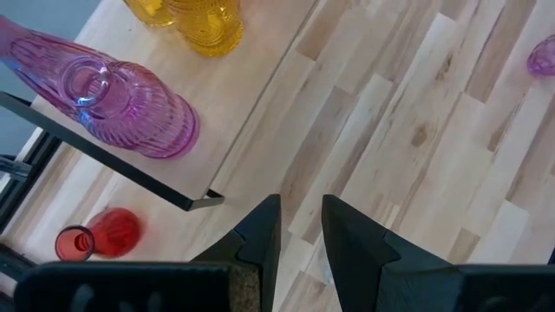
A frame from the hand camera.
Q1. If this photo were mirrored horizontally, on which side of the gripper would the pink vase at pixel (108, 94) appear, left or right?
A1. right

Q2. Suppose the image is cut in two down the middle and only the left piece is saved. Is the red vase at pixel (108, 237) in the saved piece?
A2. yes

